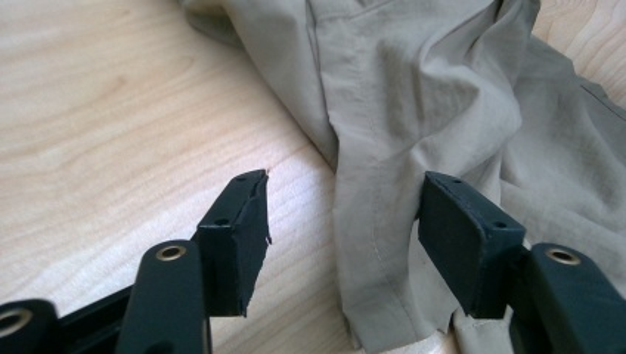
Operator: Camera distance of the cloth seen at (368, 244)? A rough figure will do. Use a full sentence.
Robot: Judging by eye, the cloth seen at (368, 244) is 120 mm from the camera.
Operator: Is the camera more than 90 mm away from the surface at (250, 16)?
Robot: yes
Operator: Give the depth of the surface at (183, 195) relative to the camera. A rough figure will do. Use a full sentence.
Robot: The distance between the lens and the surface at (183, 195) is 158 mm.
